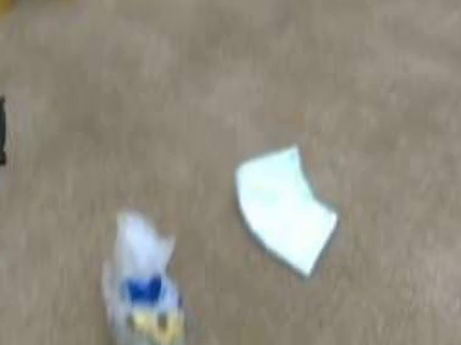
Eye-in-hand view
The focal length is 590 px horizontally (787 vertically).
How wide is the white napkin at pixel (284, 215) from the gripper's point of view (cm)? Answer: 8.9
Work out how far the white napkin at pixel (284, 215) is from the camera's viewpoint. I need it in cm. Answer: 69.0
